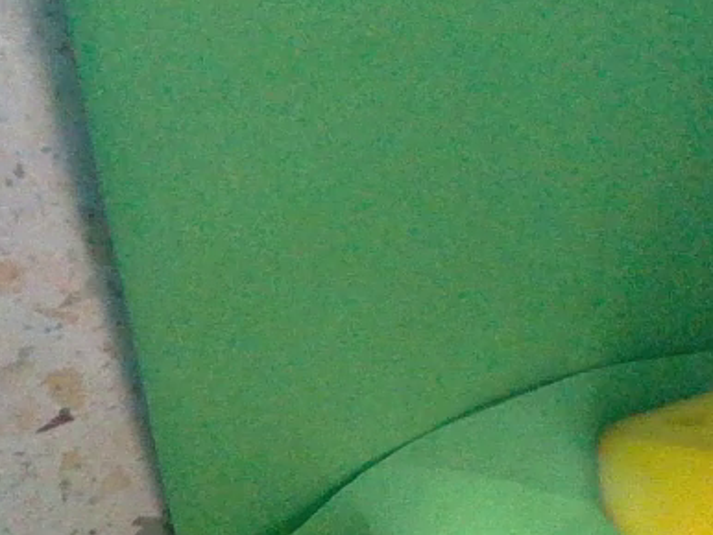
Prompt: Which is farther away in this picture, the surface at 104,377 or the surface at 617,519?
Response: The surface at 617,519 is further.

Prompt: Estimate how far from the lens the surface at 584,528 is. [metres]
Response: The camera is 0.108 m from the surface at 584,528.

Prompt: Which sits closer to the camera, the surface at 475,288 or the surface at 130,2, in this frame?
Response: The surface at 130,2, it seems.

Prompt: Find the depth of the surface at 510,251. [metres]
Response: Somewhere near 0.095 m.

Prompt: How far away from the viewer does the surface at 555,207 sit in metres?
Response: 0.099 m from the camera.

Prompt: If I drew a straight line from the surface at 104,377 to the surface at 617,519, how long would it be in metres?
Response: Somewhere around 0.076 m.

Prompt: how far the surface at 555,207 from the surface at 475,288
[metres]
Response: 0.017 m or so.

